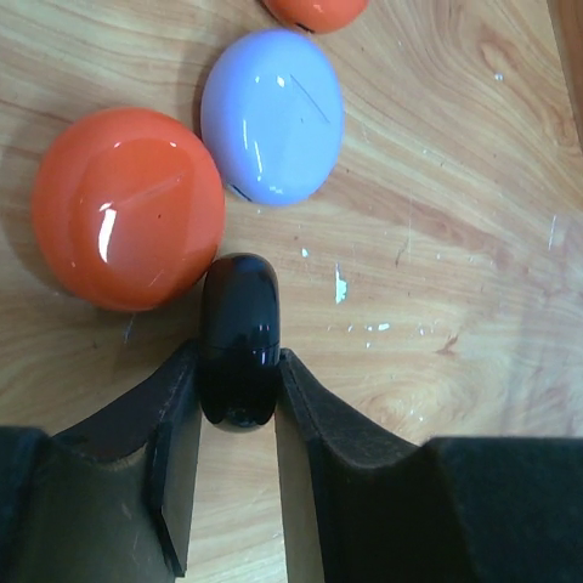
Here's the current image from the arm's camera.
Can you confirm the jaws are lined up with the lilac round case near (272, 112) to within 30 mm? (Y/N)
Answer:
N.
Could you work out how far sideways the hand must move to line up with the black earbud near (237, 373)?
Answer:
Right 1 mm.
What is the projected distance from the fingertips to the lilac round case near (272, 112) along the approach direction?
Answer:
Roughly 39 mm.
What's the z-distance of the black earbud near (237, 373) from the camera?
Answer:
Roughly 113 mm.
